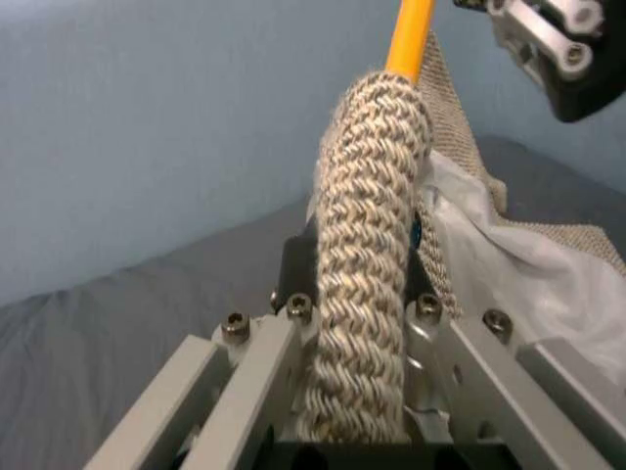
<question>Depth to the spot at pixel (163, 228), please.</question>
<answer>~25.0 in</answer>
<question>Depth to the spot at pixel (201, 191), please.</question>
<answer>~24.8 in</answer>
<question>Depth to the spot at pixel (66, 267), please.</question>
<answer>~23.6 in</answer>
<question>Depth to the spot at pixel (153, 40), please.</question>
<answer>~19.6 in</answer>
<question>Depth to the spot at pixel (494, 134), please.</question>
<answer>~27.8 in</answer>
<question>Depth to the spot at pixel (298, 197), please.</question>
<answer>~28.1 in</answer>
